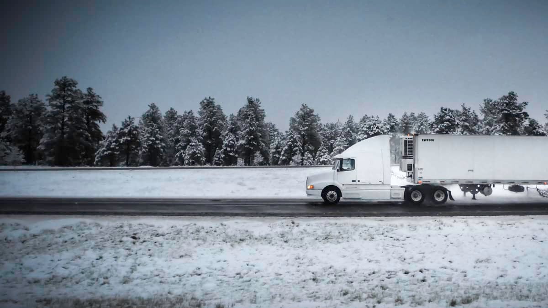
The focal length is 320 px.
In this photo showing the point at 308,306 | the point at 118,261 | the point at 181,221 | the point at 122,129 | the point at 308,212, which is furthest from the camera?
the point at 122,129

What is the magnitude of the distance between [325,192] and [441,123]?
169 feet

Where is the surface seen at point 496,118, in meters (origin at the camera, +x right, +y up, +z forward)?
(38.96, 6.23, 55.62)

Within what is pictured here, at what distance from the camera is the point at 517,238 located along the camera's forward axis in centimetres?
1141

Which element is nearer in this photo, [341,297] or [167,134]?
[341,297]

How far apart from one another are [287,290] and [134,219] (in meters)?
8.64

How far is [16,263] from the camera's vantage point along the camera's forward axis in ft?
31.2

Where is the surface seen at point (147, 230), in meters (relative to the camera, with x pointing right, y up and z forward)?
(-4.82, -2.93, 12.14)

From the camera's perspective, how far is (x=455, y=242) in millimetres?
11125

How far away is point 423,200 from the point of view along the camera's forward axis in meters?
18.1

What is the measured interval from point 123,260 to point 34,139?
64485mm

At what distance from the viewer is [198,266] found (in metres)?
9.48

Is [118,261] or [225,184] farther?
[225,184]

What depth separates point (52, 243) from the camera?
36.2 feet

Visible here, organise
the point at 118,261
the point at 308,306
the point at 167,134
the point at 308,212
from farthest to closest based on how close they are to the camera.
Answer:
the point at 167,134 → the point at 308,212 → the point at 118,261 → the point at 308,306

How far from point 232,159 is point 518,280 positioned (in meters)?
53.9

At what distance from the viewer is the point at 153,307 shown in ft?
22.9

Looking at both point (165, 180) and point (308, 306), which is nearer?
point (308, 306)

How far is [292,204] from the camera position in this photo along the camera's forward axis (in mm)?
18406

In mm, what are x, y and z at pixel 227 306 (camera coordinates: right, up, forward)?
(-1049, -3419, 7125)

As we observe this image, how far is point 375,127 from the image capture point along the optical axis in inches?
2458

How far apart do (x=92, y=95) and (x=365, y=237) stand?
59.0 m

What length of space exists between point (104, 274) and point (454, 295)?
365 inches
